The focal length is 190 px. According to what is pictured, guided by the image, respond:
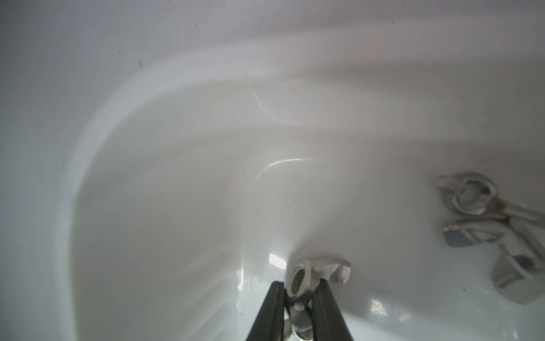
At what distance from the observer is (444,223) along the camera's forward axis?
0.082 metres

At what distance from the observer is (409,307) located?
0.297 feet

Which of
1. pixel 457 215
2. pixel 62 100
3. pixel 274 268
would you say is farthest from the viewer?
pixel 62 100

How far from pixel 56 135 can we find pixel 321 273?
208mm

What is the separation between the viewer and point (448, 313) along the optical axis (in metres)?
0.086

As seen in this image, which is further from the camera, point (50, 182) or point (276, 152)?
point (50, 182)

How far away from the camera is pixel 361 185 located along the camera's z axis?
0.088m

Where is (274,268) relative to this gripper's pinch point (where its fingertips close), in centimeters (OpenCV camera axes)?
(-0.6, -0.3, 1.1)

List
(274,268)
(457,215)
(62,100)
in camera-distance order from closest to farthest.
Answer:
(457,215), (274,268), (62,100)

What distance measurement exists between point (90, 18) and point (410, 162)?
20.5 cm

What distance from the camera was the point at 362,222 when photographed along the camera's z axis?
0.091m

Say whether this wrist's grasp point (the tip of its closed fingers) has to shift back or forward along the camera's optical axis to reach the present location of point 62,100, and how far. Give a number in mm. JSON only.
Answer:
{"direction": "forward", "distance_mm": 44}

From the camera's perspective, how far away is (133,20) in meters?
0.115

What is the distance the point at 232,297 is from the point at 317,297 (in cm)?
6.3

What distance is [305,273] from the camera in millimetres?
92

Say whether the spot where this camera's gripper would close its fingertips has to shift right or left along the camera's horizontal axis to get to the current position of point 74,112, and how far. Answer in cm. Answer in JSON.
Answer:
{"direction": "left", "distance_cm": 15.0}

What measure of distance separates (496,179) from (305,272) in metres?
0.086

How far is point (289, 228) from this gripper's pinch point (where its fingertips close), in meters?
0.026

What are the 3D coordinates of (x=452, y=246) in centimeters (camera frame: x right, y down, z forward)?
(7.5, 2.9, 8.2)

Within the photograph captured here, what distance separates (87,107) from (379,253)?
0.202 metres

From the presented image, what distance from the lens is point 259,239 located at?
106 millimetres

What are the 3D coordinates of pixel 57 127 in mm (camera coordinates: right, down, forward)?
(-164, -33, 142)

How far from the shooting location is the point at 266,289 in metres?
0.107

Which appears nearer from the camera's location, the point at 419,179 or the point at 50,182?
the point at 419,179

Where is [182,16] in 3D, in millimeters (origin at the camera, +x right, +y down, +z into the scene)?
(-53, -82, 106)

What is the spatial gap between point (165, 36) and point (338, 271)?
154 mm
